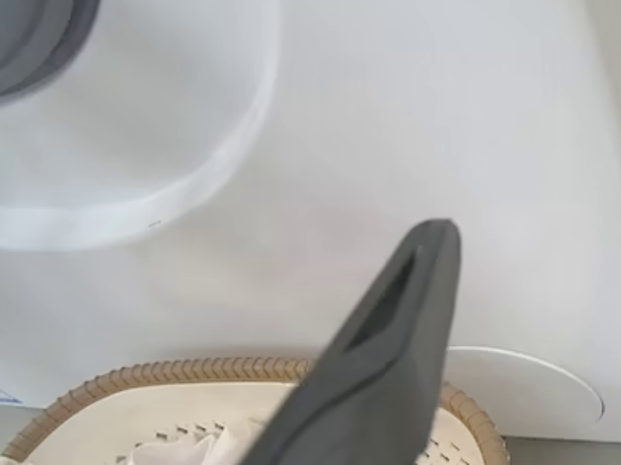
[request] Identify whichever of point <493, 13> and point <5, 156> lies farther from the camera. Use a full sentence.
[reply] Out of point <493, 13> and point <5, 156>, the one further from the camera is point <5, 156>.
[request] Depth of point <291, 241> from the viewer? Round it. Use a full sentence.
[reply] The distance between the lens and point <291, 241> is 37 centimetres.
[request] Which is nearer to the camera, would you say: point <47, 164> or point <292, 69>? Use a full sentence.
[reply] From the camera's viewpoint, the closer of point <47, 164> and point <292, 69> is point <292, 69>.
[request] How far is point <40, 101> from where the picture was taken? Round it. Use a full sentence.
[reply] The camera is separated from point <40, 101> by 38 centimetres.
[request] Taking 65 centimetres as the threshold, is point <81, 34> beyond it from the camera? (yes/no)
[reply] no
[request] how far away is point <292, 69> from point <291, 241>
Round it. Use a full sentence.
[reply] A string stretched from point <291, 241> to point <292, 69> would measure 11 centimetres.
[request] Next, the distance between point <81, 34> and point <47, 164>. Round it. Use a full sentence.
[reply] Going straight from point <81, 34> to point <47, 164> covers 10 centimetres.
